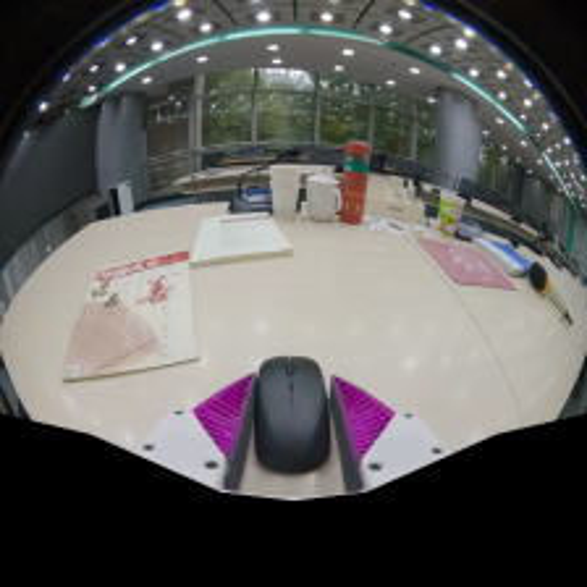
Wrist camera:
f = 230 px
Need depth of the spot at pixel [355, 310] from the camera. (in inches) approx. 11.5 inches
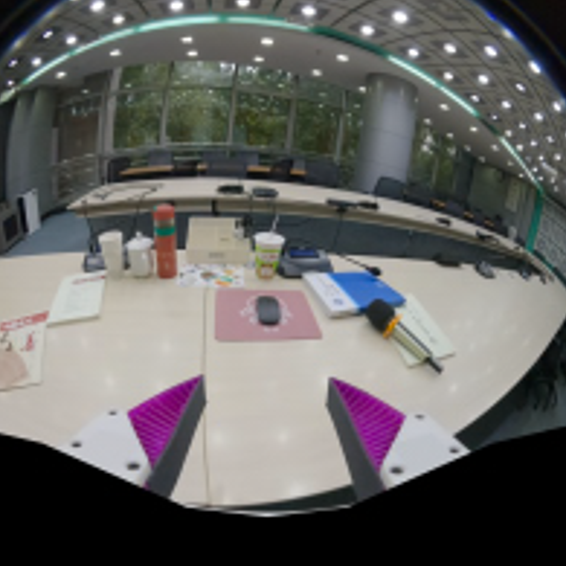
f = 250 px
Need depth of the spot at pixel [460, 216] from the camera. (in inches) approx. 133.7 inches
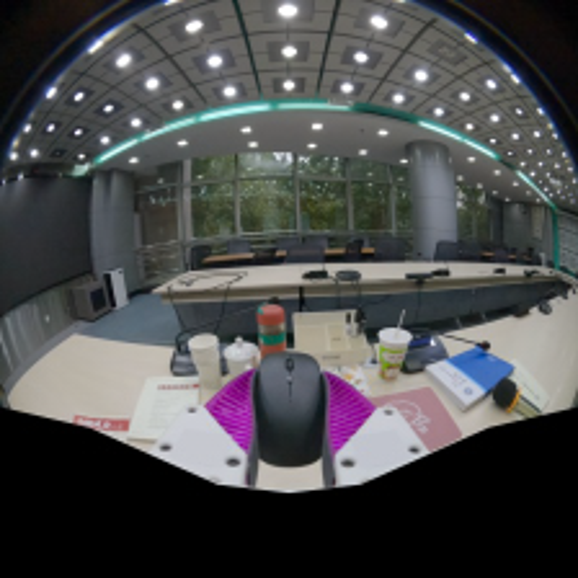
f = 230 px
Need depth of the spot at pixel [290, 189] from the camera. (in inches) approx. 193.6 inches
